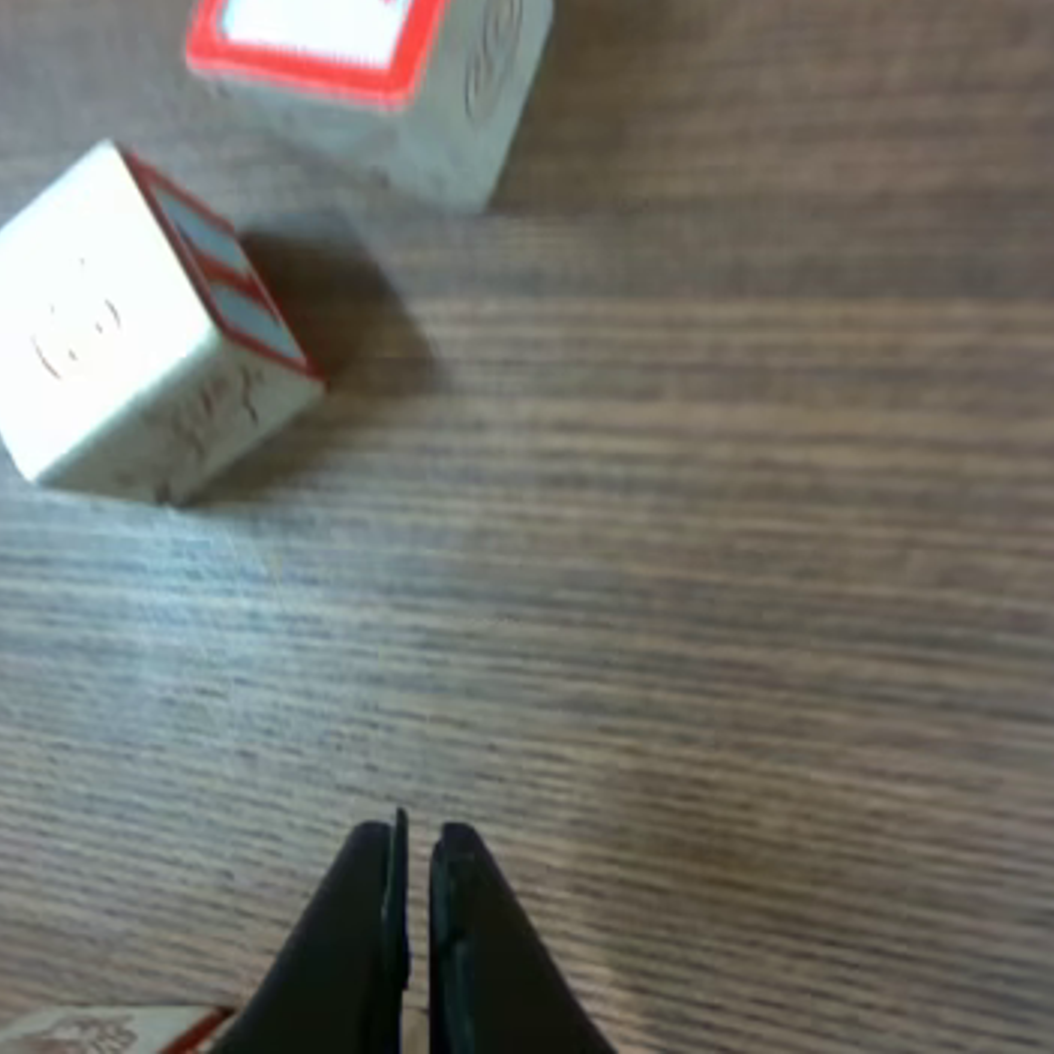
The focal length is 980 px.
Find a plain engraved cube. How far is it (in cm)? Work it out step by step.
Location: (136, 361)
Edge pixels: (21, 213), (218, 470)
Size in pixels = sqrt((218 - 21)^2 + (470 - 213)^2) = 324 px
True size ≈ 4.0 cm
Distance from the camera = focal length * true size / size in pixels = 980 * 4.0 / 324 = 12.1 cm
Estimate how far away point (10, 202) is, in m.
0.160
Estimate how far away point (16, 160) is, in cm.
16.1
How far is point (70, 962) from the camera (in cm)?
14.1
